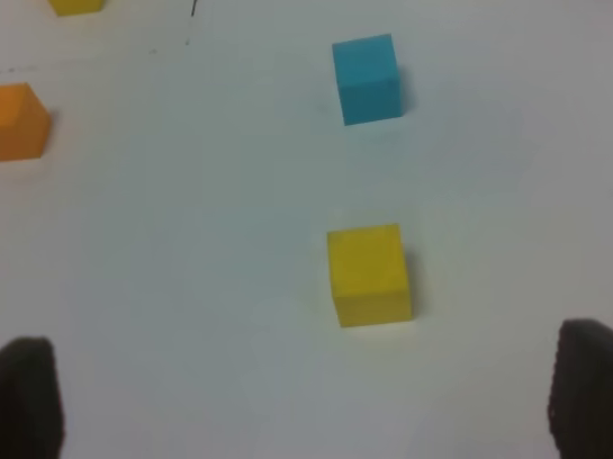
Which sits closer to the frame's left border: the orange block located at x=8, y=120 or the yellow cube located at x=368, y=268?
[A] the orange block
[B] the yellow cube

A

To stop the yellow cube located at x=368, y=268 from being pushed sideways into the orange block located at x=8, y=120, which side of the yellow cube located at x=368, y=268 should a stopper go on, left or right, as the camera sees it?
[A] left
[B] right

A

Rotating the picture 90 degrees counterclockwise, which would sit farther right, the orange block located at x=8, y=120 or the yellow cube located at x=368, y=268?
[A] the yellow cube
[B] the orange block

A

